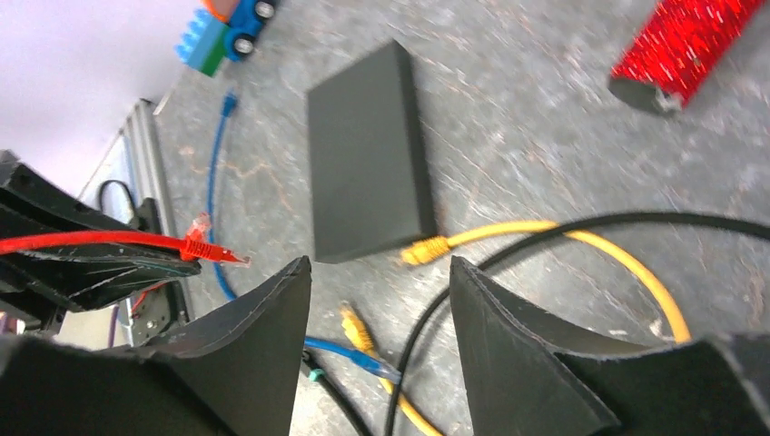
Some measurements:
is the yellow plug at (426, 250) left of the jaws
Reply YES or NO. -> NO
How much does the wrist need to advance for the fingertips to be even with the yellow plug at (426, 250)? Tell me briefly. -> Still 7 cm.
